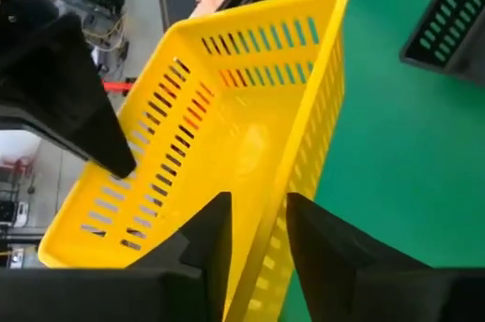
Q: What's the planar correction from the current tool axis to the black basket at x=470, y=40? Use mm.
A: The gripper should go 186 mm to the right and 61 mm up.
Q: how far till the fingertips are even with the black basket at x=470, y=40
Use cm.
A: 17.3 cm or so.
